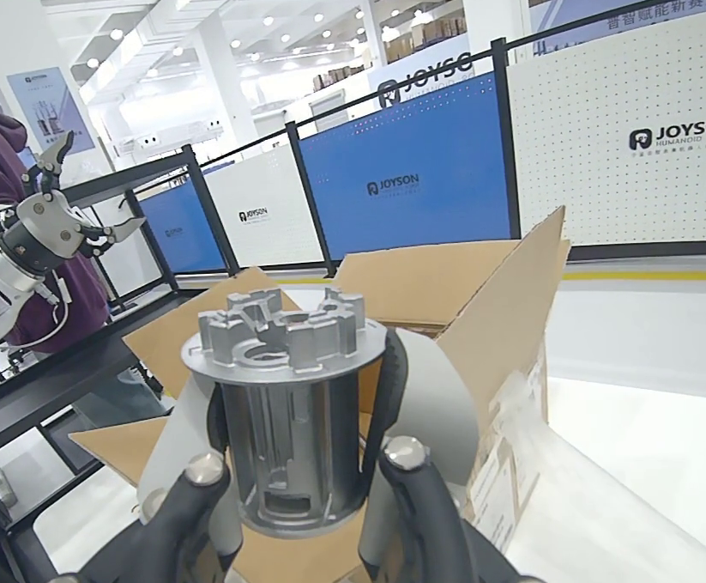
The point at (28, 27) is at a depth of 266.8 centimeters.
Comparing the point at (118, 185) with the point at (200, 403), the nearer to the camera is the point at (200, 403).
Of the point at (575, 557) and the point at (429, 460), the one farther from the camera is the point at (575, 557).
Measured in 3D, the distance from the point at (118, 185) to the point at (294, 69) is 592.3 centimeters.
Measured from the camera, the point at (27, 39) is 266.4 centimeters away.
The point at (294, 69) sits 607.5 centimeters from the camera.
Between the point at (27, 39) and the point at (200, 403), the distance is 375.0 centimeters.
